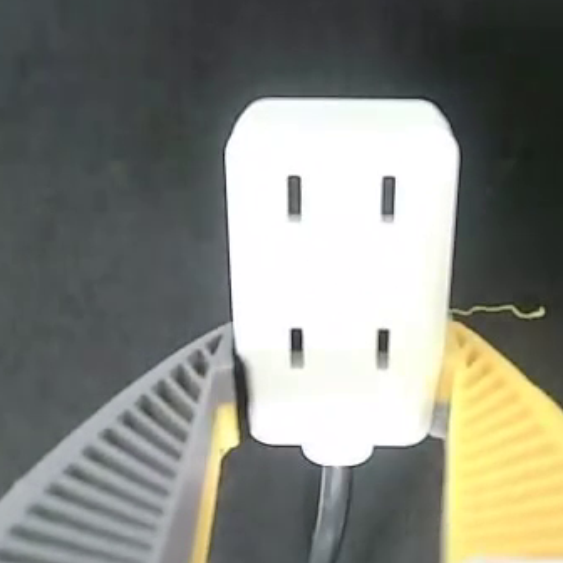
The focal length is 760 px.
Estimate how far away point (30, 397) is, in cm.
20.6
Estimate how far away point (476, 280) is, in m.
0.166
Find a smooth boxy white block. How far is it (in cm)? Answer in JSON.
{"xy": [342, 186], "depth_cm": 11.0}
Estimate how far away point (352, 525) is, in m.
0.184
